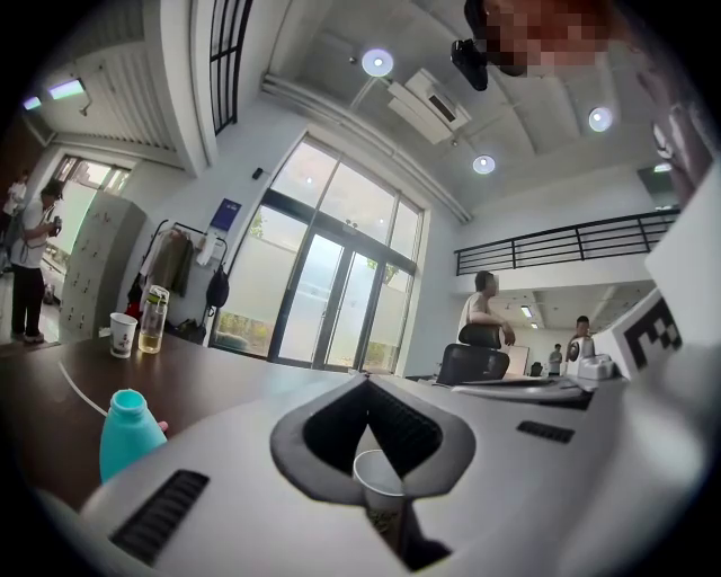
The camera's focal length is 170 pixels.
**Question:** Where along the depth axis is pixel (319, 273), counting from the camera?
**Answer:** About 276.6 cm.

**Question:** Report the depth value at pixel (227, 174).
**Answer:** 180.5 cm from the camera.

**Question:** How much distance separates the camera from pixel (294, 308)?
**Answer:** Pixel (294, 308) sits about 253.4 cm away.

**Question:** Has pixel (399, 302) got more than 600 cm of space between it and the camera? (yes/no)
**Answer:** no

